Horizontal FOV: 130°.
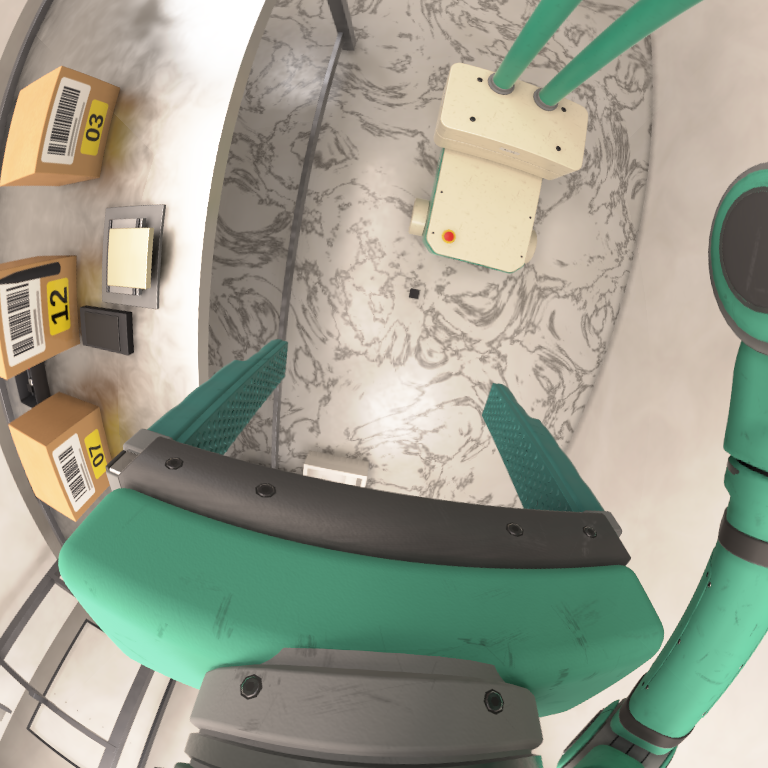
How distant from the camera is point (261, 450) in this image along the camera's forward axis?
164.3 cm

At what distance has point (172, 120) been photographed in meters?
0.380

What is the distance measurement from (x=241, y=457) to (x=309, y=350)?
0.732 m

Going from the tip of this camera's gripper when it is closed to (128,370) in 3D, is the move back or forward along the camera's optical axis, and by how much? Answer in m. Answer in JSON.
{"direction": "forward", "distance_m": 0.357}

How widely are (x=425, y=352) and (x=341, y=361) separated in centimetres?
36.0

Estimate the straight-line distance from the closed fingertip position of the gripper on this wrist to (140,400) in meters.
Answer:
0.646

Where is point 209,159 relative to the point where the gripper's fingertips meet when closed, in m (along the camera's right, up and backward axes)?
(-0.286, 0.362, -0.207)

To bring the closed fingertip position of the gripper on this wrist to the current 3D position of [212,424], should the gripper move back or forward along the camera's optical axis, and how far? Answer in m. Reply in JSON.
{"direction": "back", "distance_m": 0.096}

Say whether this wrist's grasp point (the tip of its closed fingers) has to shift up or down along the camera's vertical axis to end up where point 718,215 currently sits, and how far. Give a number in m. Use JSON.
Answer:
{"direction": "up", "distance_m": 0.110}

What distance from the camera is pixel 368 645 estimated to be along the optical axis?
0.041 metres

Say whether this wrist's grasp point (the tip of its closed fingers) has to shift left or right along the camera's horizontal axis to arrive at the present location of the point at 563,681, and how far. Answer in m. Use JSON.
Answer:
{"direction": "right", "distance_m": 0.030}

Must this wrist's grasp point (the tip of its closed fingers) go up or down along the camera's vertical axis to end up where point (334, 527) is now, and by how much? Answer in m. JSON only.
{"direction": "down", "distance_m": 0.032}

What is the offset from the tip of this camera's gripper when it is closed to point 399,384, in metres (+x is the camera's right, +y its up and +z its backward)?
(0.065, -0.005, -1.266)

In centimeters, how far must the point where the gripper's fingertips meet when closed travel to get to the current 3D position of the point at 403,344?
121.0

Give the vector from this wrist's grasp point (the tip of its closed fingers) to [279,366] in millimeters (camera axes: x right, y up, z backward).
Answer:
(-63, 7, 19)

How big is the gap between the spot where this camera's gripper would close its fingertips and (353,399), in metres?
1.311

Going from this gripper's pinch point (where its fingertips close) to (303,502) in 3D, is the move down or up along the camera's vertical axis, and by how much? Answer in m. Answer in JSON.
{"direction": "down", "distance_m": 0.028}

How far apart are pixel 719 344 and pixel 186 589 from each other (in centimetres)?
130.3

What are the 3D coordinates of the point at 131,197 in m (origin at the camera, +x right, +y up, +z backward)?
(-0.462, 0.342, -0.432)

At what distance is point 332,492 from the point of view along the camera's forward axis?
7.4cm
